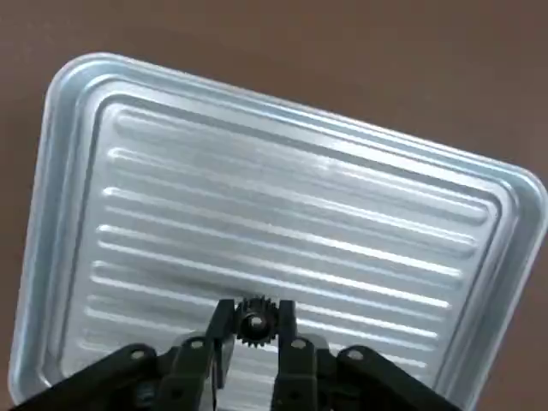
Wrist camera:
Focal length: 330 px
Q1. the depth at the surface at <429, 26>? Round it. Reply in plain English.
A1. That's 16 centimeters.

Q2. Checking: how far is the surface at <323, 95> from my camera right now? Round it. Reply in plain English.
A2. Estimated at 17 centimeters.

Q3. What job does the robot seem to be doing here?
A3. Picking or placing a gear

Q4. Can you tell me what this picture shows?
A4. A black gripper holds a small dark toothed gear over a ribbed silver metal tray on a brown surface.

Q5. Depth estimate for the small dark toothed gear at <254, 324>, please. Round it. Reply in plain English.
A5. Estimated at 15 centimeters.

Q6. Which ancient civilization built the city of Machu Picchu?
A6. The Inca

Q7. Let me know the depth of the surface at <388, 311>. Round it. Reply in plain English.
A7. I'd say 19 centimeters.

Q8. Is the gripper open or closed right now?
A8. It looks mostly closed, with its jaws around a small dark gear.

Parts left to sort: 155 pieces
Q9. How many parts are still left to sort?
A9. 155 pieces

